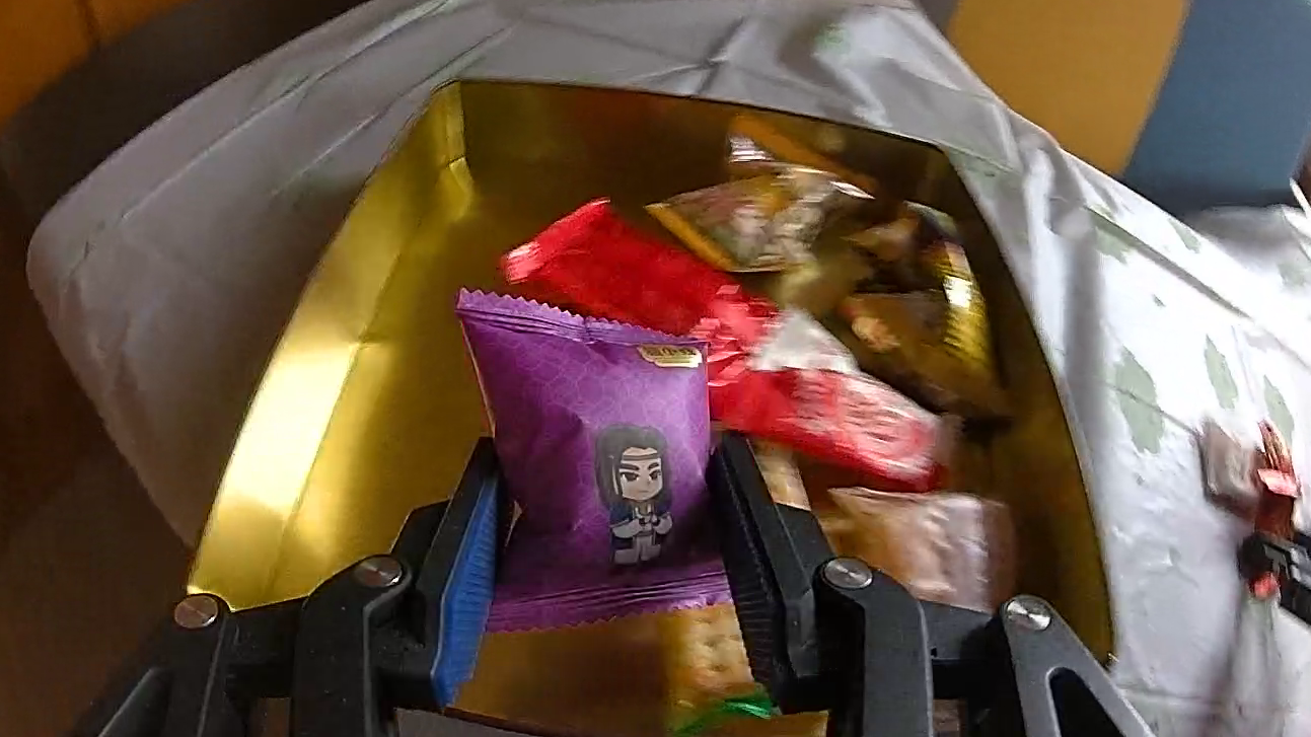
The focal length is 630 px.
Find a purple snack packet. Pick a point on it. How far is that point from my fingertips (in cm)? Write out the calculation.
Where the fingertips would meet: pixel (608, 451), depth ≈ 13.1 cm
Purple snack packet: pixel (599, 410), depth ≈ 10.6 cm
Ahead = object depth − fingertip depth = 10.6 − 13.1 = -2.5 cm
Right of the fingertips ≈ -0.1 cm
Down from the fingertips ≈ -1.4 cm
Total distance = √(ahead² + right² + down²) = √((-2.5)² + (-0.1)² + (-1.4)²) = 2.9 cm
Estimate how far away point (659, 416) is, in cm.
10.8
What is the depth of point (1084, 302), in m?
0.30
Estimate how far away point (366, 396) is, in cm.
22.9
